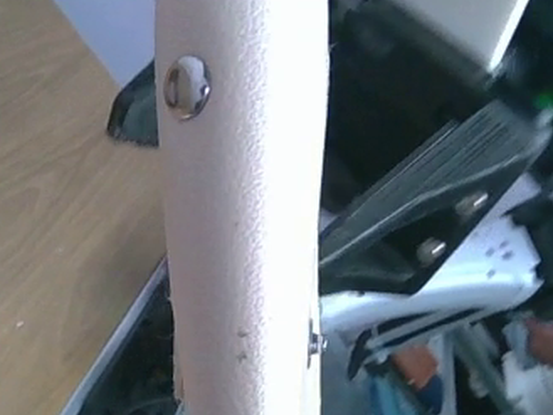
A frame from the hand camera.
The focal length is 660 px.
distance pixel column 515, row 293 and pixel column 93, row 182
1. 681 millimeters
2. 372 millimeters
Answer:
2. 372 millimeters
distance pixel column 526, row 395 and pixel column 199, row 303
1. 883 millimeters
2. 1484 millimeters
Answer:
2. 1484 millimeters
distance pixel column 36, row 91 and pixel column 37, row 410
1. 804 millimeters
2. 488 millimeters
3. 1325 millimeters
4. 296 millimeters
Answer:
4. 296 millimeters
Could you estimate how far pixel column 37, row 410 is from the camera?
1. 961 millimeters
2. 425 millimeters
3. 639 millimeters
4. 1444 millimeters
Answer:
2. 425 millimeters
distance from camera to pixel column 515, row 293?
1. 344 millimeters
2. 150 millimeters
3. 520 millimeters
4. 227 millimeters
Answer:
3. 520 millimeters
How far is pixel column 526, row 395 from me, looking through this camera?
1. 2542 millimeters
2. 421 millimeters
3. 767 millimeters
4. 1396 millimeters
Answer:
4. 1396 millimeters
